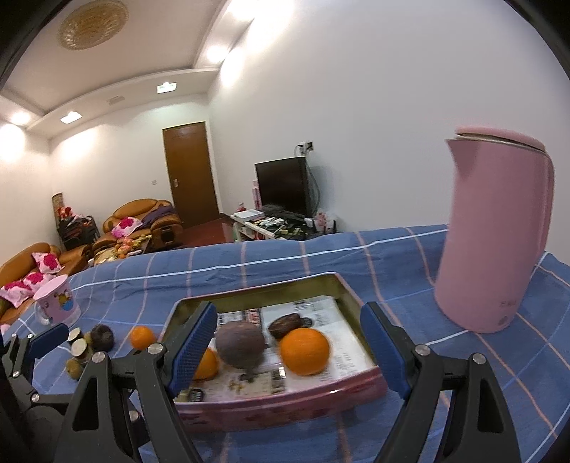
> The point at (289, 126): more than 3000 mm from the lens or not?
No
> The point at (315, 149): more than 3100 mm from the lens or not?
No
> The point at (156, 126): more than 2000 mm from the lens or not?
Yes
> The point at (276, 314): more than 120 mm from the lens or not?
Yes
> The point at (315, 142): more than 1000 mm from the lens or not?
Yes
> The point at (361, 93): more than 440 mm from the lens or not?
Yes
